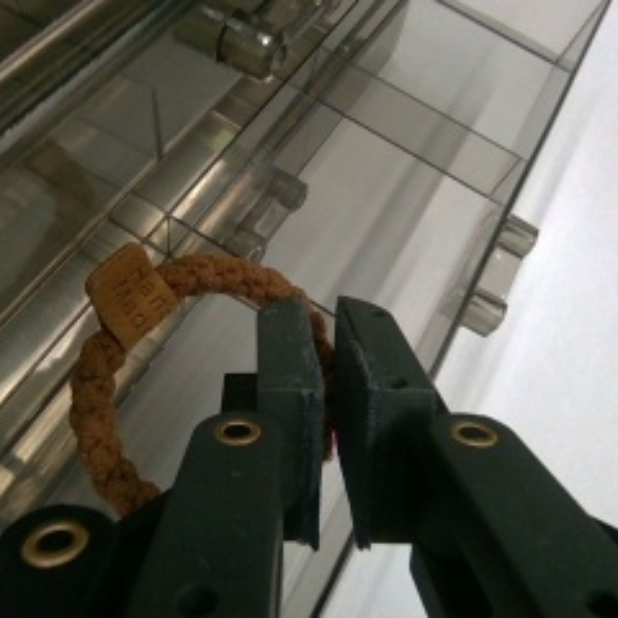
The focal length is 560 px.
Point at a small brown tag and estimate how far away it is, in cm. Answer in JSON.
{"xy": [132, 294], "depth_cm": 9.1}
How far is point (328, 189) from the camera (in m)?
0.203
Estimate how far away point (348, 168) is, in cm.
20.8
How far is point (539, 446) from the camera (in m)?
0.169
